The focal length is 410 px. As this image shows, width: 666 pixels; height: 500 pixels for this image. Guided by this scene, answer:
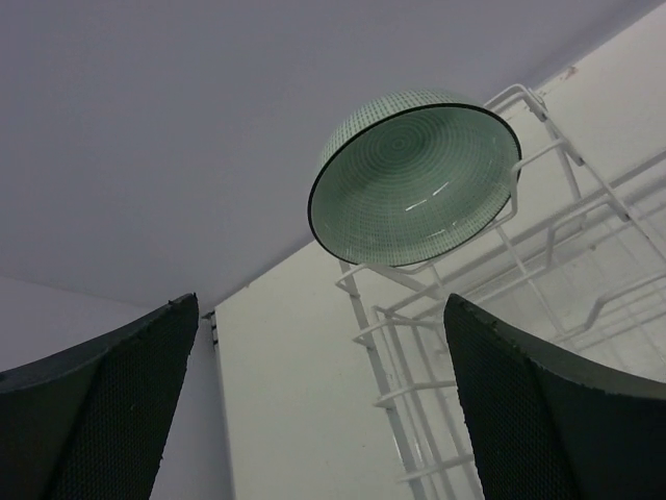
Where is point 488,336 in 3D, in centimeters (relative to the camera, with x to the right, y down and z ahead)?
(3.8, 2.1, 10.4)

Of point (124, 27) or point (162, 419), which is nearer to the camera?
point (162, 419)

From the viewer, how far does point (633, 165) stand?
39.5 cm

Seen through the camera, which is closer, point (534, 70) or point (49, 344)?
point (534, 70)

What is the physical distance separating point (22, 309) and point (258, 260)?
0.33 meters

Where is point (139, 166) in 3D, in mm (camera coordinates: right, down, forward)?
(-229, -100, 461)

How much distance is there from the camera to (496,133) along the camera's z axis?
0.624ft

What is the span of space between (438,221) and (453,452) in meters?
0.30

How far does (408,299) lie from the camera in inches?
19.68

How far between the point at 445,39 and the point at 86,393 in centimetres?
46.1

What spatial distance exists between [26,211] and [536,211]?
0.59 meters

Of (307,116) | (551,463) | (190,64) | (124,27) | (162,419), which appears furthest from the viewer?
(307,116)

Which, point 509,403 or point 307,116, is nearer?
point 509,403

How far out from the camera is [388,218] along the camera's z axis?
238mm

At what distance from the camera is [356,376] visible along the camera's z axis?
52.8cm

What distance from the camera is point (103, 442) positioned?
0.277 feet

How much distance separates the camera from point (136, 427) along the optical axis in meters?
0.10

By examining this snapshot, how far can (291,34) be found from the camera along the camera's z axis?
1.254 feet

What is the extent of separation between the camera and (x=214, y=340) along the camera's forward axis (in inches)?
29.43

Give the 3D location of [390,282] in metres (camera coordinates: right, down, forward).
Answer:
(0.068, 0.039, 0.538)

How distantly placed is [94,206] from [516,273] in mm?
502

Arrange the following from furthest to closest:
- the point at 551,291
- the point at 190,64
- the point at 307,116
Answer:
1. the point at 307,116
2. the point at 551,291
3. the point at 190,64

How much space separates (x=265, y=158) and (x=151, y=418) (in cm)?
42.9
